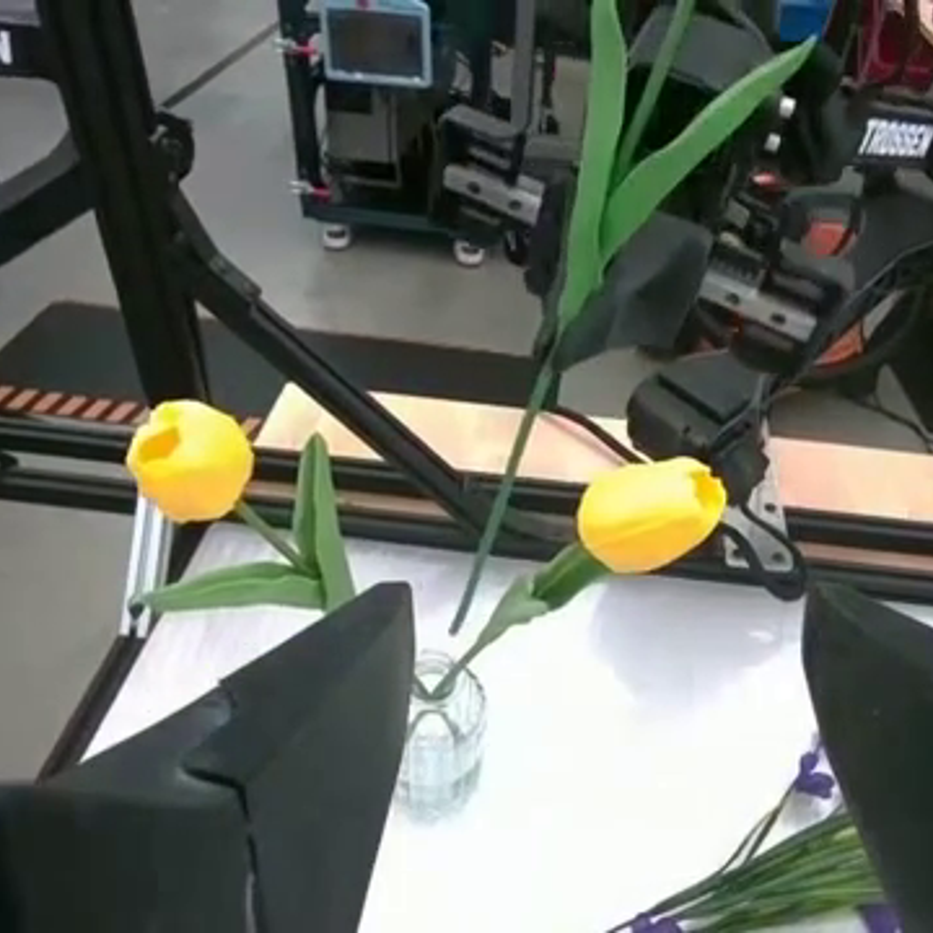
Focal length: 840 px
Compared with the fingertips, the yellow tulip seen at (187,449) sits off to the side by 4.3 inches left.
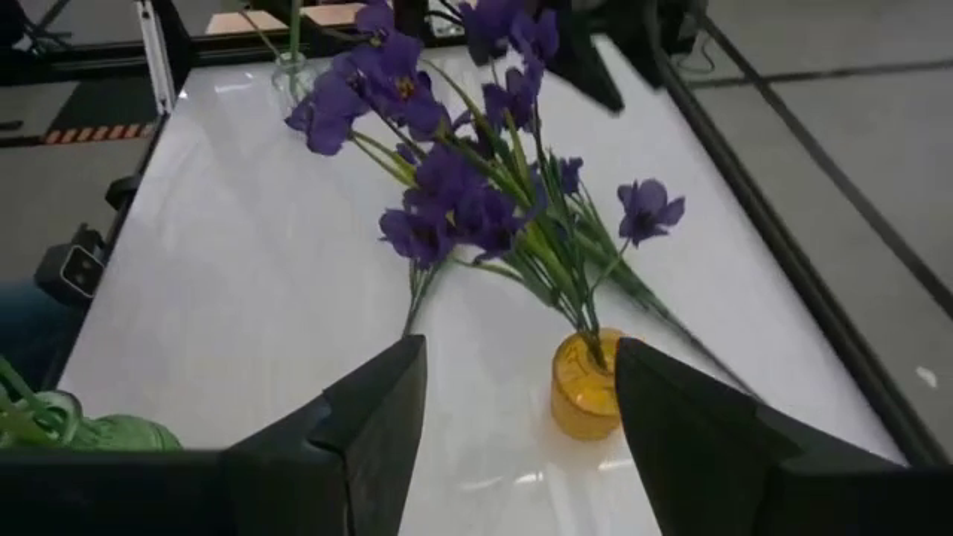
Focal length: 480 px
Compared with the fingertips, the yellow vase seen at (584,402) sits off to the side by 2.5 inches right.
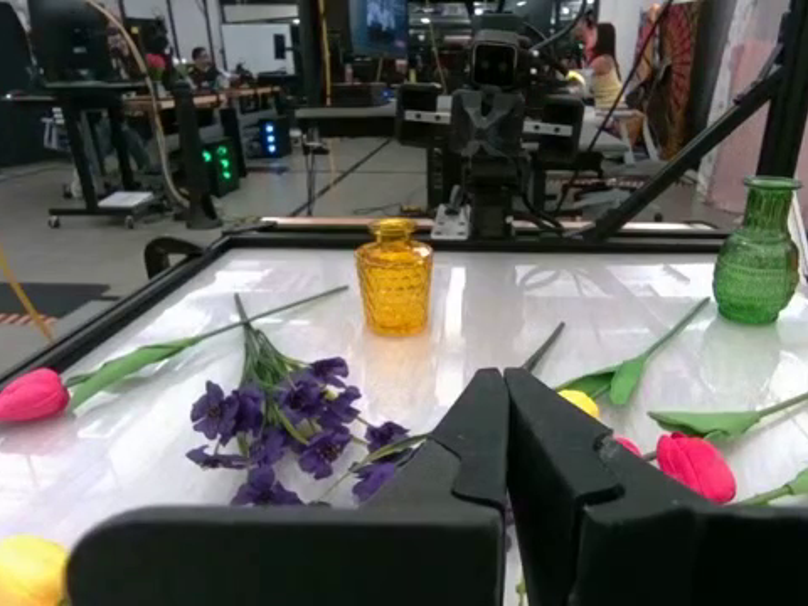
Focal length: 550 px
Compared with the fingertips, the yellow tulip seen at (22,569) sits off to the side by 7.7 inches left.
